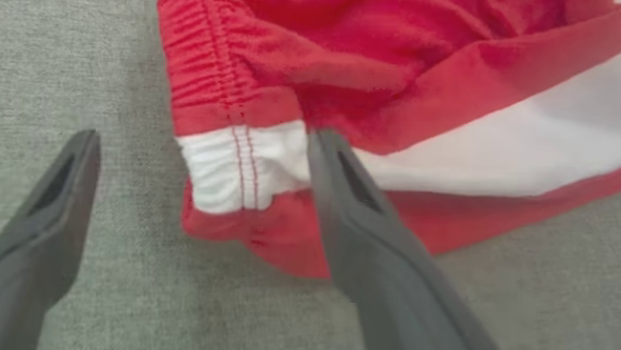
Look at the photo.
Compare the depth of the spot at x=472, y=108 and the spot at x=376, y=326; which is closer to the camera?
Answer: spot at x=376, y=326
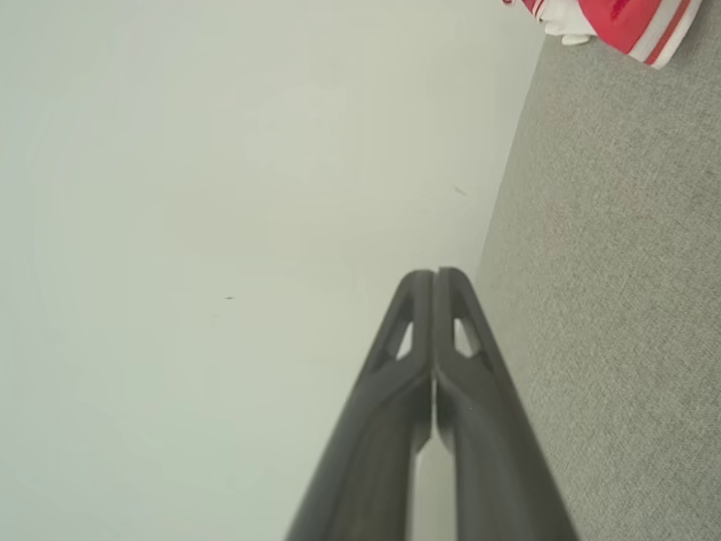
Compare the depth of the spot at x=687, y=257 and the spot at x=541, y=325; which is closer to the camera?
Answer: spot at x=687, y=257
